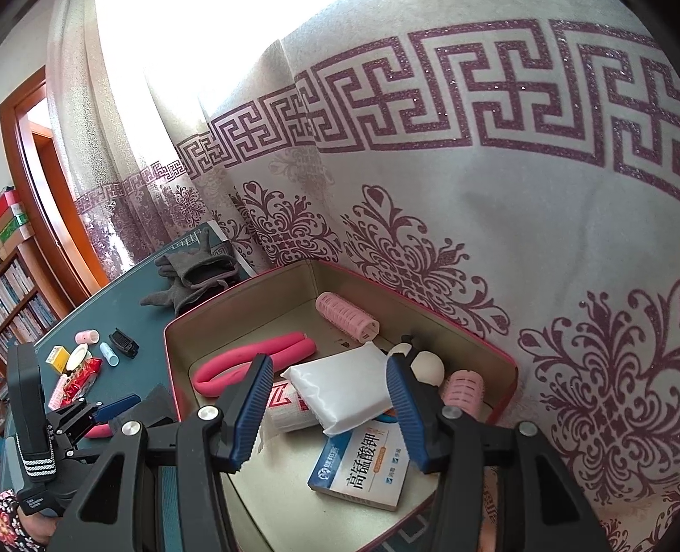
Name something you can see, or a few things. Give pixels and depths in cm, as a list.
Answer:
- box (366, 471): 12.5 cm
- curtain (424, 173): 11.0 cm

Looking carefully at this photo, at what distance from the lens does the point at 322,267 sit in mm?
290

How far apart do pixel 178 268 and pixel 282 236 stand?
198 millimetres

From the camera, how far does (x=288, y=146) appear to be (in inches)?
7.95

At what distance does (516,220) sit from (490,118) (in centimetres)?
4.1

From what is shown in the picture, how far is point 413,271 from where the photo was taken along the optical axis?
171 millimetres

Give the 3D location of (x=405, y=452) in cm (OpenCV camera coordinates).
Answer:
(4.0, 10.4, 13.4)

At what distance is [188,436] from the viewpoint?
2.28 inches

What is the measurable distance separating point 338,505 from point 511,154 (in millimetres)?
200

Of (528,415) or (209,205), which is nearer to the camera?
(528,415)

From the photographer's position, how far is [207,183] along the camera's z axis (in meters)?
0.28

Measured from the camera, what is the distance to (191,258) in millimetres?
381

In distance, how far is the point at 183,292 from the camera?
0.34 metres

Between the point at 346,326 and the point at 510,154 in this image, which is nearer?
the point at 510,154

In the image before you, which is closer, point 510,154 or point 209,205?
point 510,154

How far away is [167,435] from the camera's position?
0.201 feet

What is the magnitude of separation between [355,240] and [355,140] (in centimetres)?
9.1

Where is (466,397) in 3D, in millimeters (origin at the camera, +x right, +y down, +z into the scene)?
(81, 75, 148)
